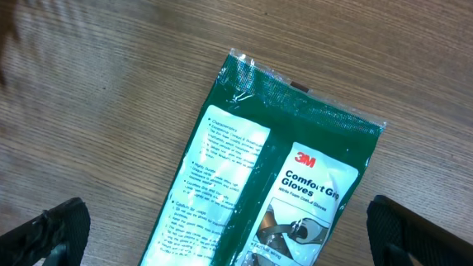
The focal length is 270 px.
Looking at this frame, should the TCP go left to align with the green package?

Nope.

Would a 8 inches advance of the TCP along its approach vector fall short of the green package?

Nope.

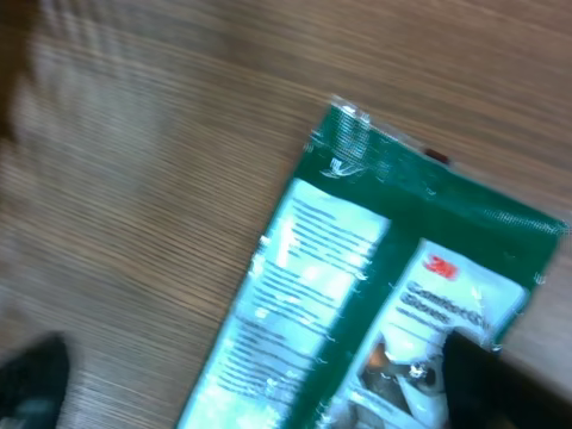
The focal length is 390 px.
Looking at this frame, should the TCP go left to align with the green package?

Nope.

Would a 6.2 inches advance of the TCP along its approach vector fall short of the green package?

Nope.

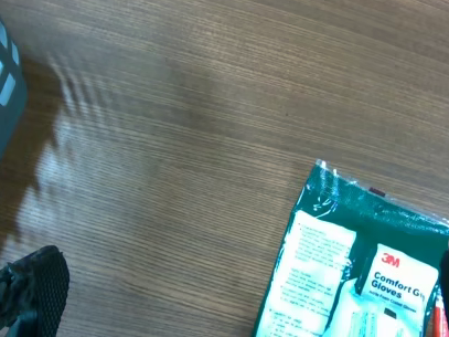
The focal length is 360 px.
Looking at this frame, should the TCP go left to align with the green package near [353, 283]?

Nope.

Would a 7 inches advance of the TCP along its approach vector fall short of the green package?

Nope.

